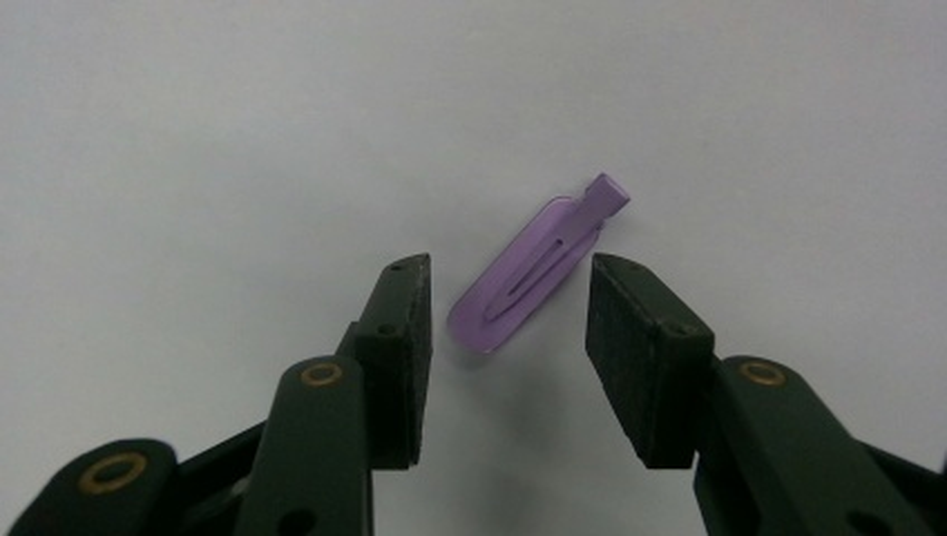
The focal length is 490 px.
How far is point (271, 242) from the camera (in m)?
0.126
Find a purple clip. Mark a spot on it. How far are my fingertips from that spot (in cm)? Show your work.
Where the fingertips would meet: at (511, 295), depth ~ 11.2 cm
Purple clip: at (555, 242), depth ~ 11.7 cm
Ahead = object depth - fingertip depth = 11.7 - 11.2 = 0.5 cm
Right of the fingertips ~ 1.1 cm
Down from the fingertips ~ -1.3 cm
Straight-line distance = sqrt(ahead**2 + right**2 + down**2) = sqrt(0.5**2 + 1.1**2 + (-1.3)**2) = 1.8 cm
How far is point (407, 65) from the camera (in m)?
0.120
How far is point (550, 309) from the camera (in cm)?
12.3
